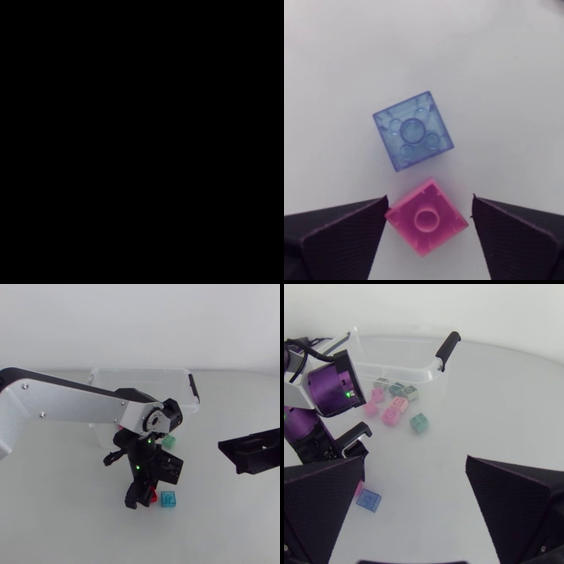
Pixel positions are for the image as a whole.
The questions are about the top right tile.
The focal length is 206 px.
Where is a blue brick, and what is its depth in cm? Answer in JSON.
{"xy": [413, 130], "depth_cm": 10.1}
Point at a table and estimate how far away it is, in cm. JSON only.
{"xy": [538, 100], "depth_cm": 12.5}
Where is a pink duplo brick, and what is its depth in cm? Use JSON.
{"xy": [426, 220], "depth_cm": 10.1}
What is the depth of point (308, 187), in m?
0.119
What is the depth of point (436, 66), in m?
0.122
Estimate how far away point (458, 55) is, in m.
0.123
